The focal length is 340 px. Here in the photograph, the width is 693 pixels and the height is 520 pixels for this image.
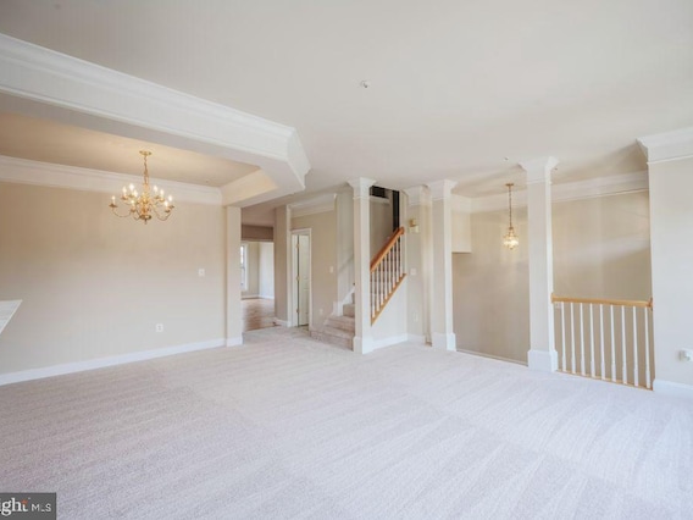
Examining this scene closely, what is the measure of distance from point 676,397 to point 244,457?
410 cm

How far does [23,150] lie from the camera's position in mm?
3915

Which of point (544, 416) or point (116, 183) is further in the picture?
point (116, 183)

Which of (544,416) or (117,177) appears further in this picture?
(117,177)

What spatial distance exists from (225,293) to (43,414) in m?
2.88

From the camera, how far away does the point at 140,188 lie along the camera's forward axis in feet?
17.0

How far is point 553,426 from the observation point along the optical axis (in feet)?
8.89

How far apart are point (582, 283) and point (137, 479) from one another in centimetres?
609

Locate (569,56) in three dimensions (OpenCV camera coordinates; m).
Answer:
(1.42, -1.29, 2.10)

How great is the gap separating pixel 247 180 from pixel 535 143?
380 centimetres

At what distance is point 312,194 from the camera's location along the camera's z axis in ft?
21.6

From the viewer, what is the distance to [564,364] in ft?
13.6

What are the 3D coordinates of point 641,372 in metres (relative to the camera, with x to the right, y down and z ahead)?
(4.26, 1.63, 4.72)

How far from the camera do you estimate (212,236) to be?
5.85 m

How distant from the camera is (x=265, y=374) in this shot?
426 cm

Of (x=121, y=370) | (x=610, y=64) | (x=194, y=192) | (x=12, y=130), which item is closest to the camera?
(x=610, y=64)

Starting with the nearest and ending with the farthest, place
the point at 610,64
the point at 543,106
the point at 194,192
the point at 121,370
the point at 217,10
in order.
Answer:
1. the point at 217,10
2. the point at 610,64
3. the point at 543,106
4. the point at 121,370
5. the point at 194,192

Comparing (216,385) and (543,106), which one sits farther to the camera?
(216,385)

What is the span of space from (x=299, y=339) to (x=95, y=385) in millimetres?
2914

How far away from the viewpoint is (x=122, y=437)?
280 cm

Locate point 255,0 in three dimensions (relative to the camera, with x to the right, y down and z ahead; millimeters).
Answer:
(-449, -1295, 1726)

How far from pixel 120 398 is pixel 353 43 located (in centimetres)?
393

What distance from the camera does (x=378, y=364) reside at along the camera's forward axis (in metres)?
4.55
